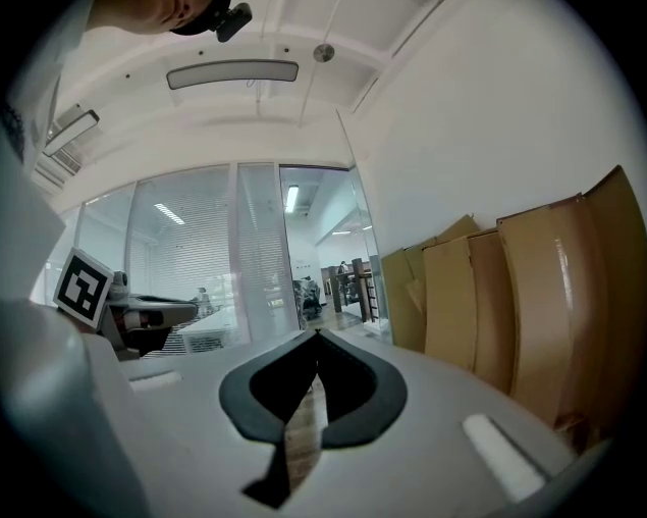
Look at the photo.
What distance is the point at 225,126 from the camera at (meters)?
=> 1.21 meters.
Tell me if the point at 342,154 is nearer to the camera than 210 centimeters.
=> Yes.
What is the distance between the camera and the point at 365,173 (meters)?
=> 1.67 meters.
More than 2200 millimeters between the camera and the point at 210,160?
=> No.
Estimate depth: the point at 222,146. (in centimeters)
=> 118 centimeters.
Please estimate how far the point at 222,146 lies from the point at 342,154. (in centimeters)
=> 135 centimeters.
